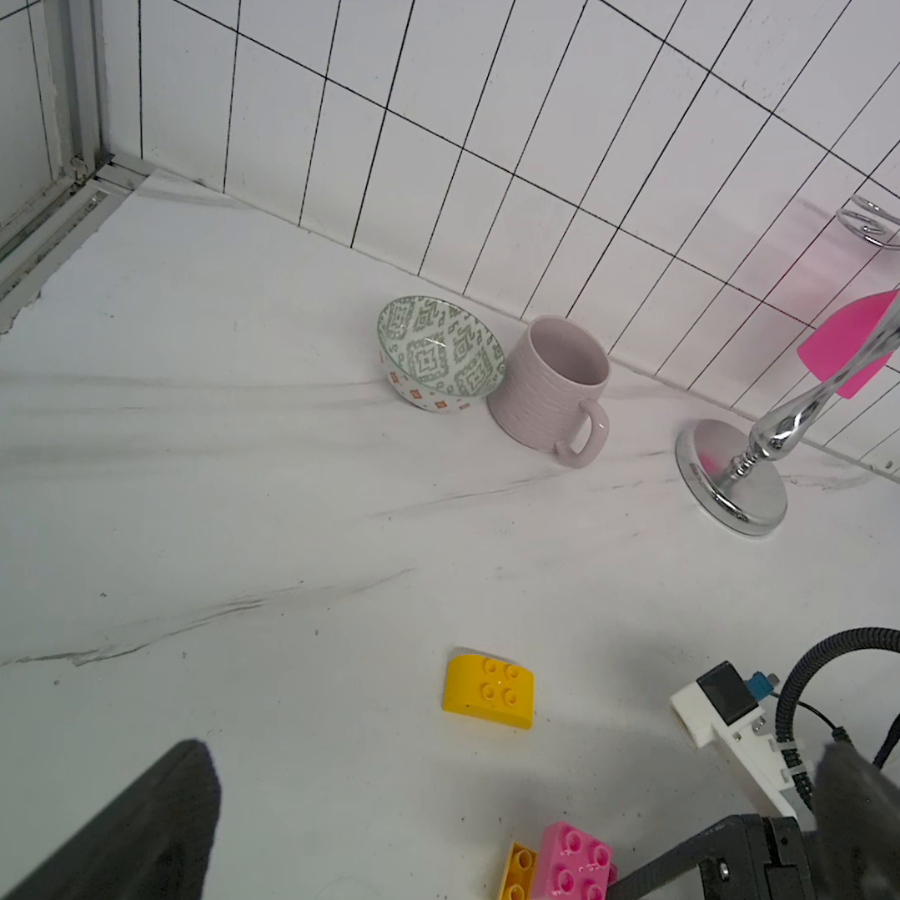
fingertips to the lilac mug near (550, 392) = 413 mm
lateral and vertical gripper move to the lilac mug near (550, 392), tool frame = right 28 mm and down 92 mm
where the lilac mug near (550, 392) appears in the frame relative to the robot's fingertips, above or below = above
